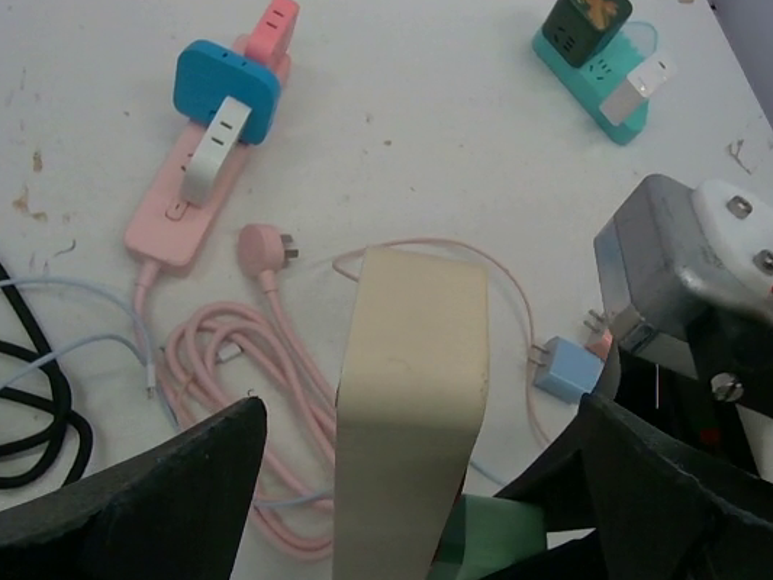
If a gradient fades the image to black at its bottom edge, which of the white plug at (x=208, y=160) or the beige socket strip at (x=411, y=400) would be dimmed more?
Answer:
the beige socket strip
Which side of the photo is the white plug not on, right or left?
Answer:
right
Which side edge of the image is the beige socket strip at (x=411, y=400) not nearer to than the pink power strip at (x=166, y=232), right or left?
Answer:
left
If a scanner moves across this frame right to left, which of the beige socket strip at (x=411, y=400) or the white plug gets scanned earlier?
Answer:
the beige socket strip
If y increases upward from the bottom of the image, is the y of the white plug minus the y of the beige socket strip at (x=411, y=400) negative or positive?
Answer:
positive
